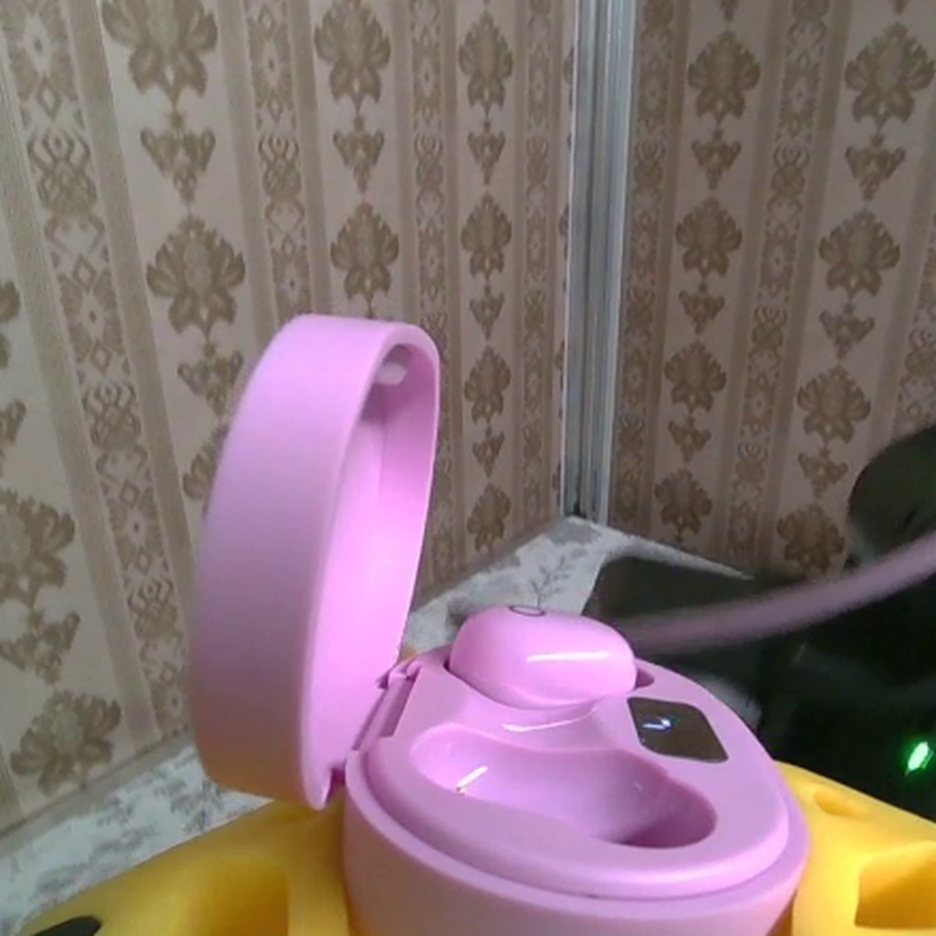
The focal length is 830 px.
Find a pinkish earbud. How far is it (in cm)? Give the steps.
Pixel: (531, 659)
Edge pixels: (452, 645), (635, 675)
Size in pixels = √((635 − 452)² + (675 − 645)²) = 185 px
Real size ≈ 2.0 cm
Distance from the camera = focal length × real size ÷ size in pixels = 830 × 2.0 ÷ 185 = 9.0 cm
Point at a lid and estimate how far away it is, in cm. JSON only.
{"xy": [310, 559], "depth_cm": 5.1}
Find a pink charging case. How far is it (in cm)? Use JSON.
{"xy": [578, 843], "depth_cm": 5.7}
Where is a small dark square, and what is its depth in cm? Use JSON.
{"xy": [674, 730], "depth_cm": 8.1}
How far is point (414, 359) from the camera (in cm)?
8.1
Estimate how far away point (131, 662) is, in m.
0.551
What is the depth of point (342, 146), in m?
0.582
